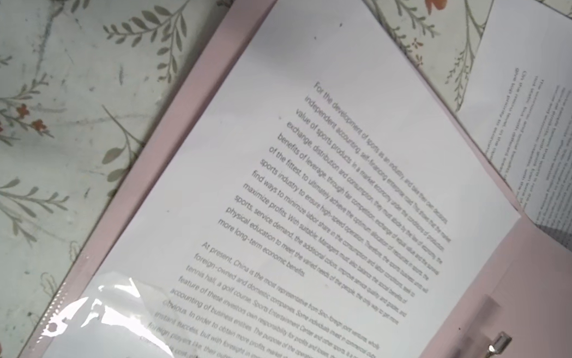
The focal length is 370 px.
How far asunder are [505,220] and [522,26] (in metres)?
0.115

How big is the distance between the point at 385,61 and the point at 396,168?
0.177 feet

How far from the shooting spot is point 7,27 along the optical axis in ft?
0.389

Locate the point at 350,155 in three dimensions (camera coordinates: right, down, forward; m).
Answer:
(0.032, -0.011, 0.194)

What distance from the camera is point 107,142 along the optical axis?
0.141m

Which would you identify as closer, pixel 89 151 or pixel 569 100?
pixel 89 151

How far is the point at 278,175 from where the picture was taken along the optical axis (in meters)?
0.178

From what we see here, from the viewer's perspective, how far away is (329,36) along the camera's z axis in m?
0.173

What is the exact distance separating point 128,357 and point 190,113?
11.2 cm

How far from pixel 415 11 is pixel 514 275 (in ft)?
0.653

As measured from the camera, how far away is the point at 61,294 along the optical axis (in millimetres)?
146

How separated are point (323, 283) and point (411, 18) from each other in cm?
13.6

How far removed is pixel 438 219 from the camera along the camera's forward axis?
0.769ft

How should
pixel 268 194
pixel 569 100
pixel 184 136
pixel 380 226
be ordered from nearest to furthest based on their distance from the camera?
pixel 184 136
pixel 268 194
pixel 380 226
pixel 569 100

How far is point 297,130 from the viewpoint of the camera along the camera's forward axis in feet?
0.580

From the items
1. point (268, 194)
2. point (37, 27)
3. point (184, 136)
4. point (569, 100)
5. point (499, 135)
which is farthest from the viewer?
point (569, 100)

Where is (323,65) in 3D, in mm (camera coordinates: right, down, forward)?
(16, -49, 175)

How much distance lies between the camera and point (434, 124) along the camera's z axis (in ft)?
0.700

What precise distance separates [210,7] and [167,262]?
10.4 cm

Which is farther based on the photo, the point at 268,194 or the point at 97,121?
the point at 268,194

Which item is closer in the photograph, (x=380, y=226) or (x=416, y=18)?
(x=416, y=18)

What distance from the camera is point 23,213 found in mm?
133

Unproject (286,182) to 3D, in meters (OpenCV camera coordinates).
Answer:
(-0.001, 0.002, 0.181)
